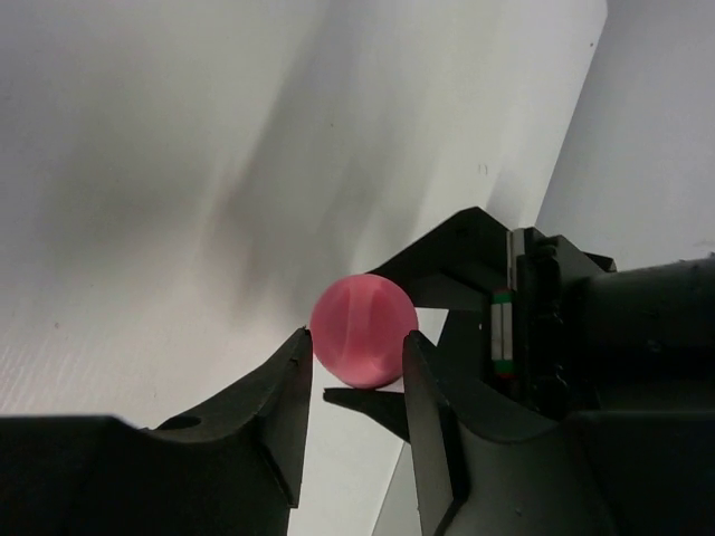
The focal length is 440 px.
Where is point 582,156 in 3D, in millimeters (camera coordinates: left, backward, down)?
(-333, -670, -179)

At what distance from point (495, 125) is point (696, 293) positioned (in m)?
0.328

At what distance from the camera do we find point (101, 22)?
0.148m

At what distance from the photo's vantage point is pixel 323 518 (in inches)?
14.23

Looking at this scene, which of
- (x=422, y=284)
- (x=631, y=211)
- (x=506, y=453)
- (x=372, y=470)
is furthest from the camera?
(x=631, y=211)

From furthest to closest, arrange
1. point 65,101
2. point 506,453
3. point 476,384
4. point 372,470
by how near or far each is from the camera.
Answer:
point 372,470, point 65,101, point 476,384, point 506,453

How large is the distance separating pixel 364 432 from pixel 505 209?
0.971 ft

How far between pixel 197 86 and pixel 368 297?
0.371 feet

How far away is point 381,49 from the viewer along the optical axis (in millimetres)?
264

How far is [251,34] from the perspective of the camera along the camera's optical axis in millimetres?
193

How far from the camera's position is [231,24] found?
0.184 meters

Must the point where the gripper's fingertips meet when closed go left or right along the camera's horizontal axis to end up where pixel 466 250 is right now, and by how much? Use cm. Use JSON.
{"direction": "right", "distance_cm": 4.1}

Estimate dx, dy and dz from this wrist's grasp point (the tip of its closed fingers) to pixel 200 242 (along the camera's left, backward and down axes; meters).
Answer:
(0.073, -0.052, -0.036)

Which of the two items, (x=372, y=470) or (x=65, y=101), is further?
(x=372, y=470)

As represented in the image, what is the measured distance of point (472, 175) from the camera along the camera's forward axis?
1.345 ft

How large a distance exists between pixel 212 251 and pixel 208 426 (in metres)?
0.150

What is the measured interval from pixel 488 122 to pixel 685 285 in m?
0.310

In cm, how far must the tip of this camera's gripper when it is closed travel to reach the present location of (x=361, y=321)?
1.0

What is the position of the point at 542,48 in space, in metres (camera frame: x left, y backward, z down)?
(-0.189, -0.466, -0.241)

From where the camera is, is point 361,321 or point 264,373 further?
point 361,321

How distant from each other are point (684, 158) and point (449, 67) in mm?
469

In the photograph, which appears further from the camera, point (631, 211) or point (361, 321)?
point (631, 211)

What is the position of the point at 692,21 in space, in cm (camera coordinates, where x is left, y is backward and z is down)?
(-47.9, -63.9, -36.9)

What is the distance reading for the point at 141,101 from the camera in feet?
0.540

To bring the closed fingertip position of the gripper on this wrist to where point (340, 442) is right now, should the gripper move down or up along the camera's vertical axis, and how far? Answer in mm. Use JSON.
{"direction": "down", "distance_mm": 114}

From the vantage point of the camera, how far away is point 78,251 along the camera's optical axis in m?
0.161

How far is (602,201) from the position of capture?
64.2 cm
